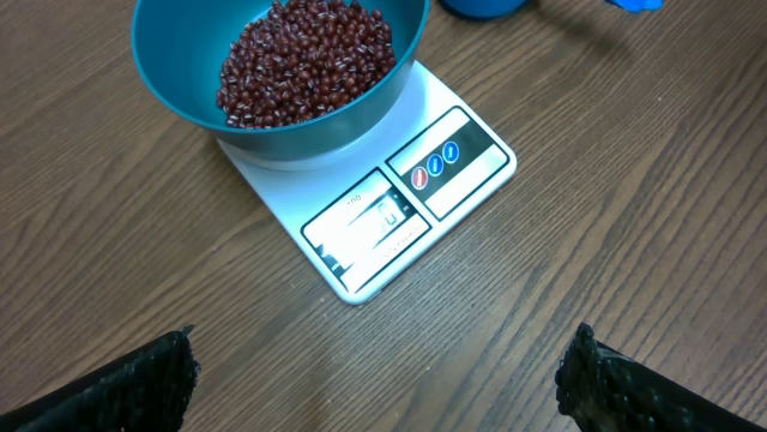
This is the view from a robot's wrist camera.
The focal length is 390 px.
The gripper, to aim squarely at the blue bowl near (185,30), must move in the image up.
Aligning the TCP with the blue bowl near (185,30) requires a shift to the left.
Compared with the fingertips, the scale near (366,202) sits off to the side by 1.2 centimeters left.
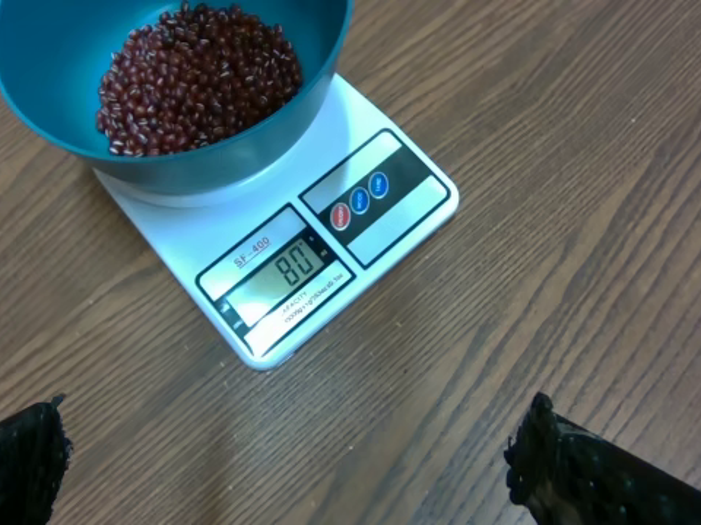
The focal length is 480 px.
The gripper, to aim squarely at the bowl near (54,38), must move in the image up.
Aligning the TCP with the scale near (275,245) requires a shift to the left.
Compared with the fingertips, the bowl near (54,38) sits off to the side by 12.9 centimeters left.
